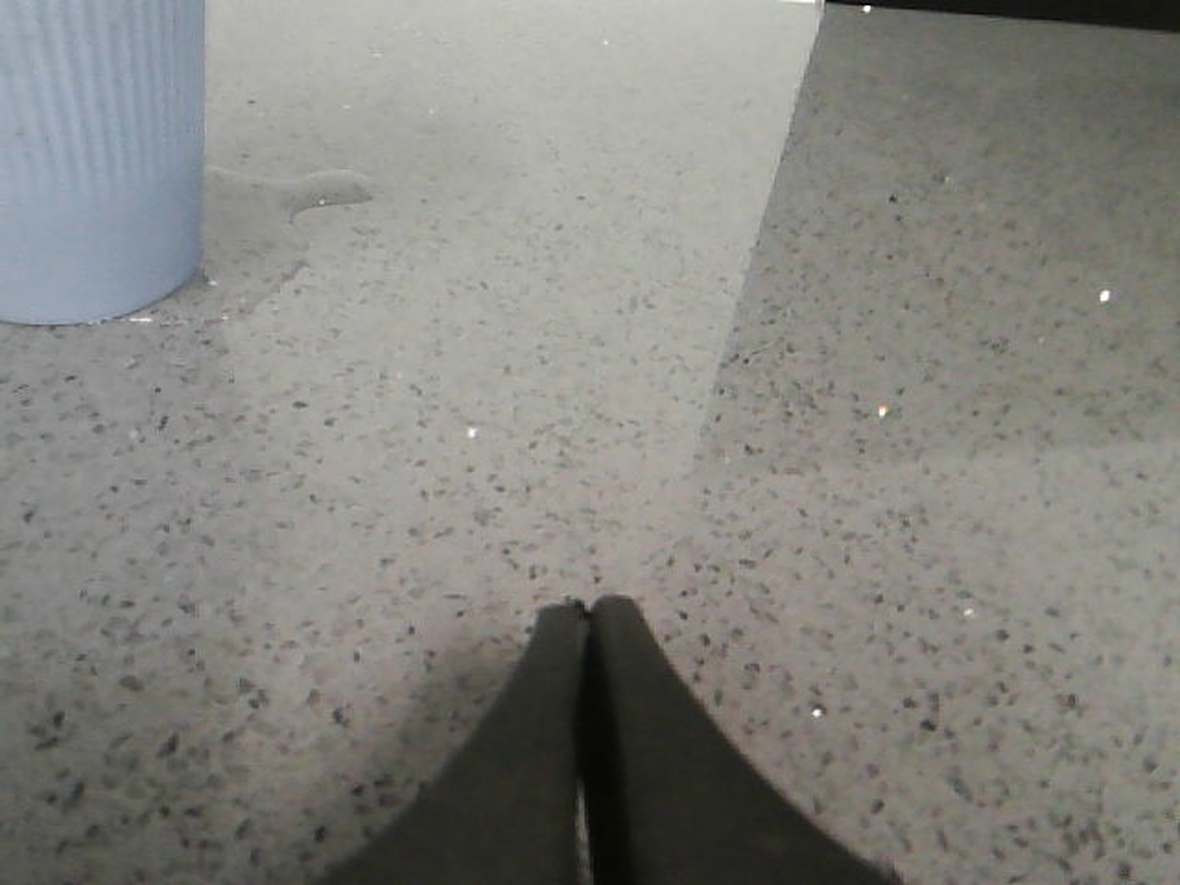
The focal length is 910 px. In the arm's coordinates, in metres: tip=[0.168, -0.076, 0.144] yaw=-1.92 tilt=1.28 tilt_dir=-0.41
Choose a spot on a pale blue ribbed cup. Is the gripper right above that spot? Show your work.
Pale blue ribbed cup: pixel (100, 74)
Spot straight below the gripper: (560, 826)
Offset right in the image ≈ -0.099 m
Offset up in the image ≈ 0.102 m
Image right, in the arm's axes = (cos(yaw), sin(yaw)) = (cos(-1.92), sin(-1.92)) = (-0.342, -0.940)
Image up, in the arm's axes = (-sin(yaw), cos(yaw)) = (0.940, -0.342)
Move = offset right × image right + offset up × image up = -0.099 × (-0.342, -0.940) + 0.102 × (0.940, -0.342) = (0.130, 0.058) m
Target = tip + move = (0.168, -0.076) + (0.130, 0.058) = (0.298, -0.018) m
Length of the move = √(0.130² + 0.058²) = 0.142 m
Lined up (within 0.02 m)? 0.142 ≥ 0.02, so no
